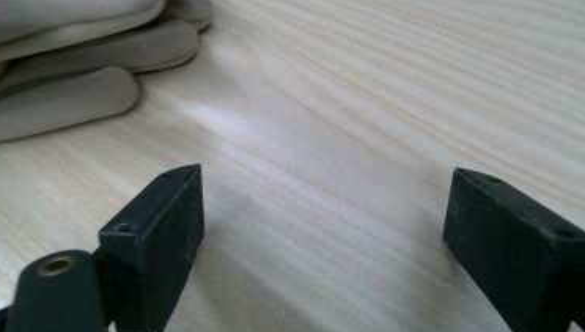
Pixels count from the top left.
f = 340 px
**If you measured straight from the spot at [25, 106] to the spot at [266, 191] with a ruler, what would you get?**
9cm

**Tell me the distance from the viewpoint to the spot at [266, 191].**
11cm

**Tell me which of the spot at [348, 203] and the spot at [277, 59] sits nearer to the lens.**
the spot at [348, 203]

